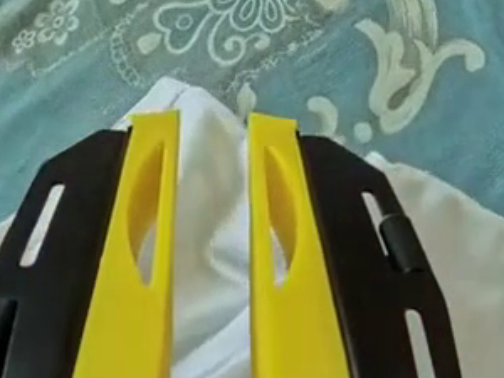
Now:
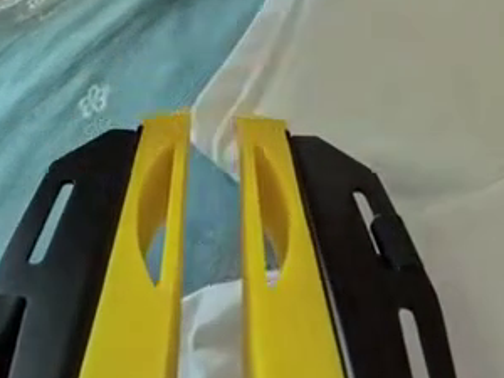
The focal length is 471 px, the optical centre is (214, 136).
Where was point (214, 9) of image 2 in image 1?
out of view
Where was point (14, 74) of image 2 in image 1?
out of view
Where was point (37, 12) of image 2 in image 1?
out of view
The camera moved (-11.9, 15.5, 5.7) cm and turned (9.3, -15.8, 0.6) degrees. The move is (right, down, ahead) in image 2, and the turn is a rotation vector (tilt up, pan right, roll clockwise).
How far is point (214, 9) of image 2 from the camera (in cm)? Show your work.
In image 1: out of view, so can't triangulate
Depth ≈ 27.3 cm
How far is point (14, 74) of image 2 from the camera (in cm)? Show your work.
In image 1: out of view, so can't triangulate
Depth ≈ 34.0 cm
